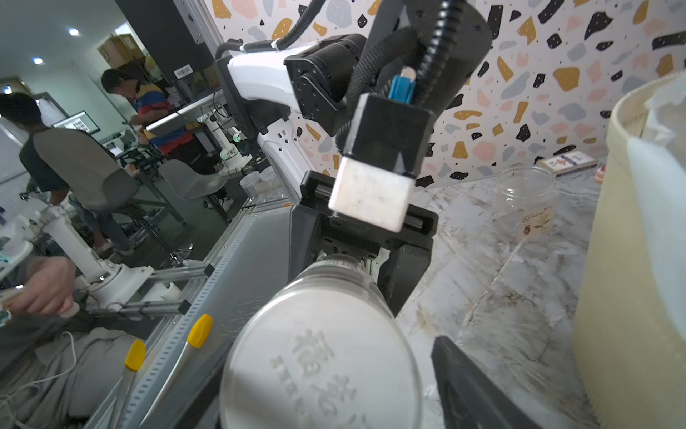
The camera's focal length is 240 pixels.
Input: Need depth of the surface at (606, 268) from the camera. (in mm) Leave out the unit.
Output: 211
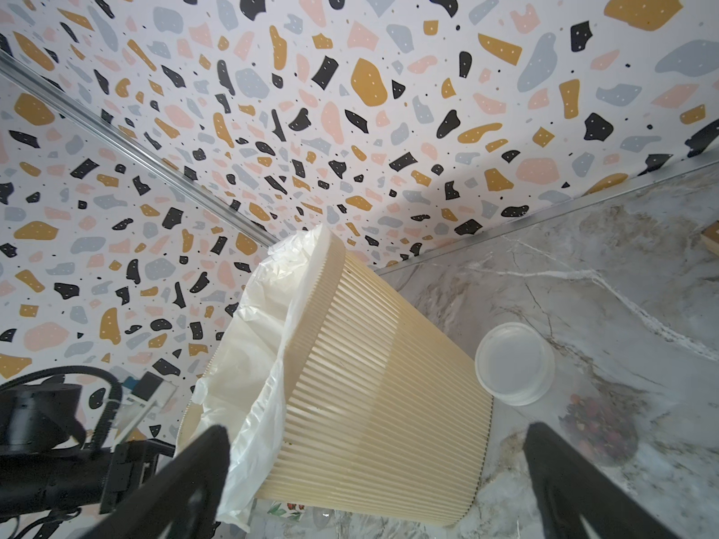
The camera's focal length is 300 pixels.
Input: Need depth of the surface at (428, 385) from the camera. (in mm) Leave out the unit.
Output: 323
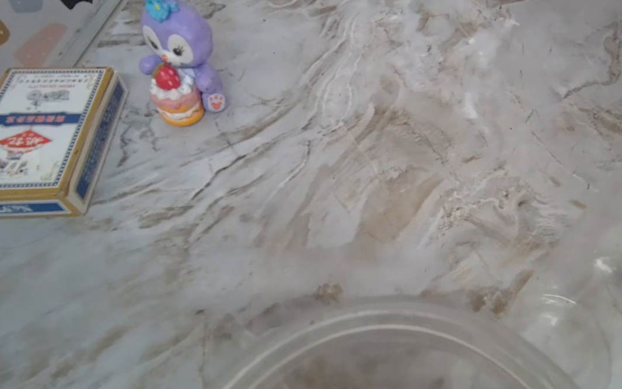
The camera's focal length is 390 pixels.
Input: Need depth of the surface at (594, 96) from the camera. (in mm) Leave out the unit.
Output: 247
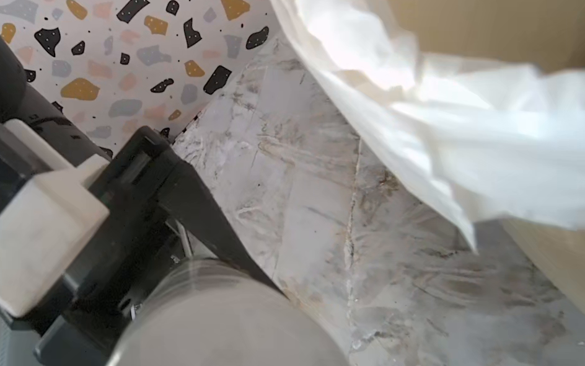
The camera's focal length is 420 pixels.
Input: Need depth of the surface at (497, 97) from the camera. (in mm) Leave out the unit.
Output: 75
